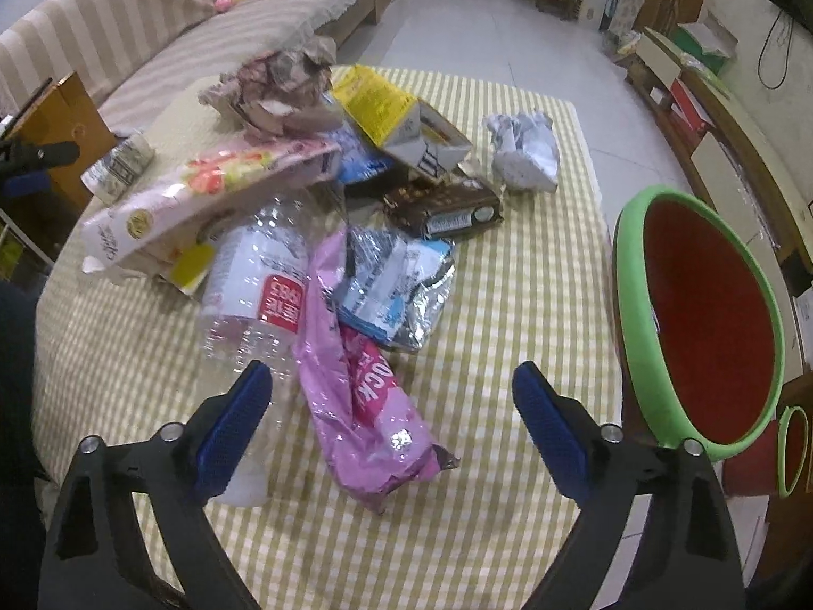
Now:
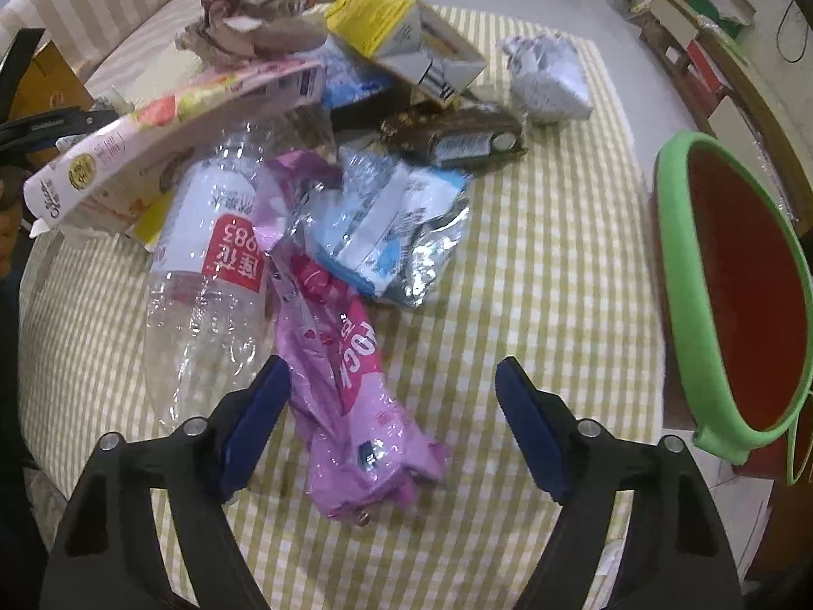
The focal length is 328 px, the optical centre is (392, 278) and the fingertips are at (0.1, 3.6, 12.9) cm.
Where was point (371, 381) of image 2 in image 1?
[396, 393]
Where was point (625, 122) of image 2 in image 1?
[595, 182]
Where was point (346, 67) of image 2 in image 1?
[357, 145]
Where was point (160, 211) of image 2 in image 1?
[199, 261]
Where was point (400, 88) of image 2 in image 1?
[401, 169]
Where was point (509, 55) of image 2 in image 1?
[492, 131]
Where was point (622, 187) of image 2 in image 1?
[587, 244]
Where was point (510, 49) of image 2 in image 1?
[493, 126]
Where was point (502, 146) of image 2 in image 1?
[482, 218]
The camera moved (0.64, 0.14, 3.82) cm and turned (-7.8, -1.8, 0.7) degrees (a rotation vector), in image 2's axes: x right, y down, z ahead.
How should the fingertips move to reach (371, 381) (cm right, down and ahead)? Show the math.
In image 1: (396, 393)
Lens distortion: too large to triangulate
Estimated depth ≈ 10.1 cm
Right of the camera = (x - centre x) * depth / focal length = (371 - 392) * 10.1 / 328 = -0.6 cm
Down from the camera = (y - centre y) * depth / focal length = (381 - 278) * 10.1 / 328 = 3.2 cm
From the fingertips = (right, down, depth) - fingertips = (-0.6, 3.2, 10.1) - (0.1, 3.6, 12.9) = (-0.7, -0.4, -2.8) cm
Between the fingers? maybe
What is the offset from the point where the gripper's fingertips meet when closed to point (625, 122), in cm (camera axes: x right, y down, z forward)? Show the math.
In image 1: (595, 182)
Lens distortion: too large to triangulate
Estimated depth ≈ 18.1 cm
Right of the camera ≈ 17.7 cm
Down from the camera ≈ -11.8 cm
From the fingertips = (right, down, depth) - fingertips = (17.7, -11.8, 18.1) - (0.1, 3.6, 12.9) = (17.6, -15.4, 5.2) cm
Between the fingers? no
